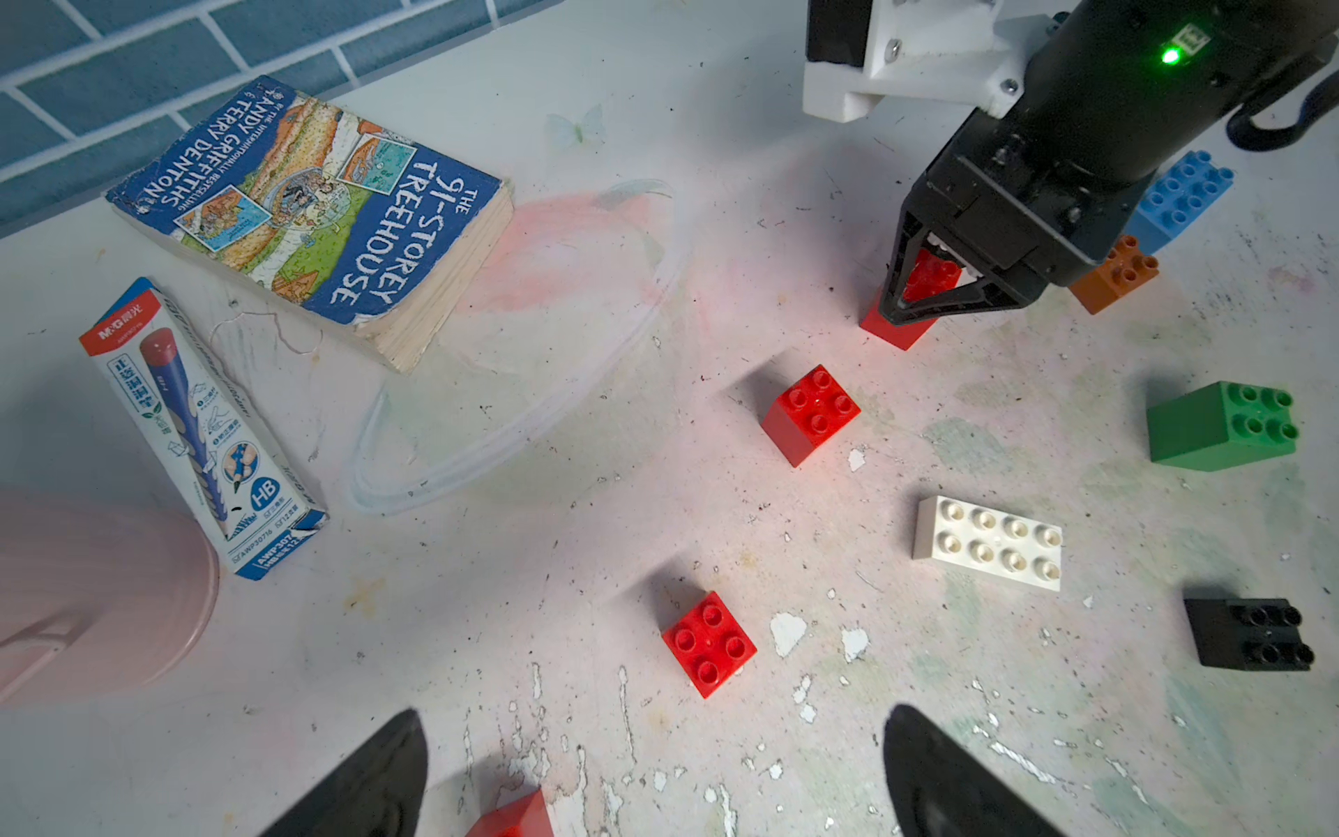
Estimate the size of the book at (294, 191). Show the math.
Physical size ≈ 20.0 cm
Edge pixels: (186, 133), (467, 284)
Size in pixels = √((467 - 186)² + (284 - 133)²) = 319 px
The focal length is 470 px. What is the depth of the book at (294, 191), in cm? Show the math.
Depth = focal length × physical size / size in pixels = 470 × 20.0 / 319 = 29.5 cm
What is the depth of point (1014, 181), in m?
0.161
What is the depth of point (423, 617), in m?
0.253
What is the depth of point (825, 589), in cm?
25.2
